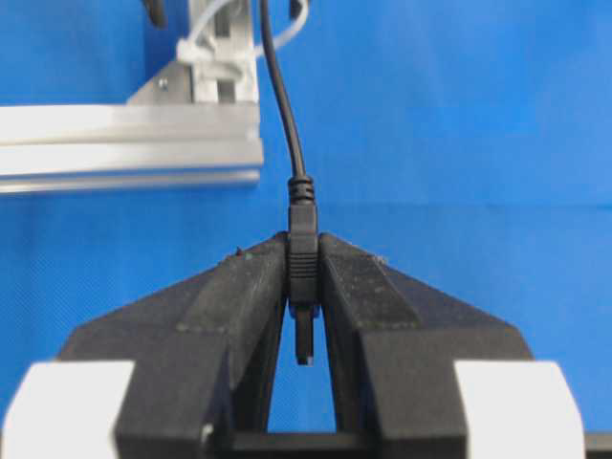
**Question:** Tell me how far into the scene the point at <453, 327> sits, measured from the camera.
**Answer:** 7.5 centimetres

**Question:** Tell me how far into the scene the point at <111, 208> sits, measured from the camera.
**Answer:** 27.1 centimetres

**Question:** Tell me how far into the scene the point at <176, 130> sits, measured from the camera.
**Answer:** 26.4 centimetres

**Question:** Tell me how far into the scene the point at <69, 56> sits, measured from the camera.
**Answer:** 29.0 centimetres

